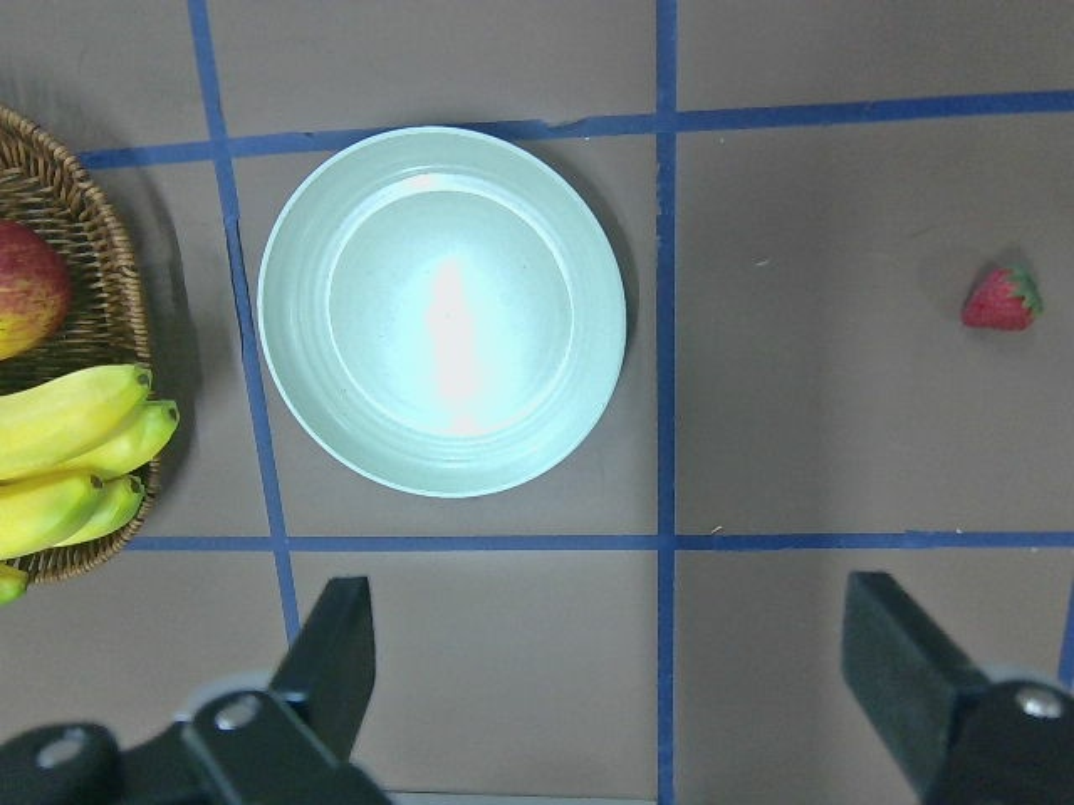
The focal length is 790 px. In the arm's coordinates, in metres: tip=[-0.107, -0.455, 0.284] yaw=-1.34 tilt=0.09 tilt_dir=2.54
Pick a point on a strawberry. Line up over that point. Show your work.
Strawberry: pixel (1004, 302)
Spot straight below the gripper: (616, 342)
Error right in the image ~ 0.192 m
Error up in the image ~ 0.020 m
Image right, in the arm's axes = (cos(yaw), sin(yaw)) = (cos(-1.34), sin(-1.34)) = (0.229, -0.973)
Image up, in the arm's axes = (-sin(yaw), cos(yaw)) = (0.973, 0.229)
Move = error right * image right + error up * image up = 0.192 * (0.229, -0.973) + 0.020 * (0.973, 0.229) = (0.063, -0.182) m
New position = tip + move = (-0.107, -0.455) + (0.063, -0.182) = (-0.044, -0.637) m
Length of the move = sqrt(0.063**2 + (-0.182)**2) = 0.193 m
Lined up already (within 0.02 m)? 0.193 >= 0.02, so no
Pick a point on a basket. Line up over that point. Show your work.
Basket: pixel (51, 193)
Spot straight below the gripper: (616, 342)
Error right in the image ~ -0.308 m
Error up in the image ~ 0.084 m
Image right, in the arm's axes = (cos(yaw), sin(yaw)) = (cos(-1.34), sin(-1.34)) = (0.229, -0.973)
Image up, in the arm's axes = (-sin(yaw), cos(yaw)) = (0.973, 0.229)
Move = error right * image right + error up * image up = -0.308 * (0.229, -0.973) + 0.084 * (0.973, 0.229) = (0.011, 0.319) m
New position = tip + move = (-0.107, -0.455) + (0.011, 0.319) = (-0.096, -0.136) m
Length of the move = sqrt(0.011**2 + 0.319**2) = 0.319 m
Lined up already (within 0.02 m)? 0.319 >= 0.02, so no
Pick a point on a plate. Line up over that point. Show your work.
Plate: pixel (442, 311)
Spot straight below the gripper: (616, 342)
Error right in the image ~ -0.095 m
Error up in the image ~ 0.015 m
Image right, in the arm's axes = (cos(yaw), sin(yaw)) = (cos(-1.34), sin(-1.34)) = (0.229, -0.973)
Image up, in the arm's axes = (-sin(yaw), cos(yaw)) = (0.973, 0.229)
Move = error right * image right + error up * image up = -0.095 * (0.229, -0.973) + 0.015 * (0.973, 0.229) = (-0.007, 0.096) m
New position = tip + move = (-0.107, -0.455) + (-0.007, 0.096) = (-0.114, -0.359) m
Length of the move = sqrt((-0.007)**2 + 0.096**2) = 0.096 m
Lined up already (within 0.02 m)? 0.096 >= 0.02, so no
